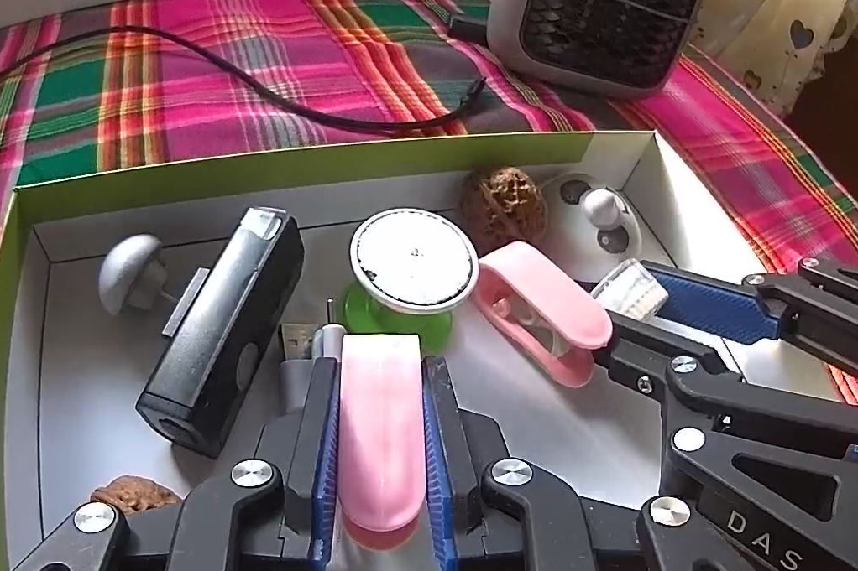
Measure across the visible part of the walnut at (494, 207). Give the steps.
True size: about 2.9 cm
Edge pixels: (457, 216), (543, 197)
Apparent size = sqrt((543 - 457)^2 + (216 - 197)^2) = 88 px
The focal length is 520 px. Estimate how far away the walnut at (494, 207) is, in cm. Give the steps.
Distance from the camera = focal length * true size / apparent size = 520 * 2.9 / 88 = 17.1 cm
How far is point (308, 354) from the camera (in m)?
0.141
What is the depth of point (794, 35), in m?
0.599
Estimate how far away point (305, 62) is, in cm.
25.1
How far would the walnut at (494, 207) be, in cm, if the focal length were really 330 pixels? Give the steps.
Distance from the camera = focal length * true size / apparent size = 330 * 2.9 / 88 = 10.9 cm
